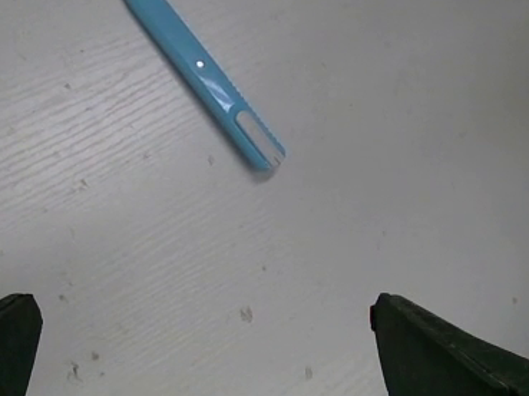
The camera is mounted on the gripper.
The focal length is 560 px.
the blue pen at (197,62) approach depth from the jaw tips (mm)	181
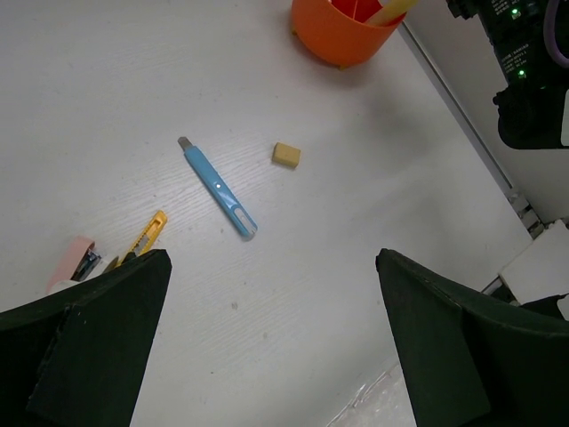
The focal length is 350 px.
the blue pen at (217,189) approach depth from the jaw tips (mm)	191
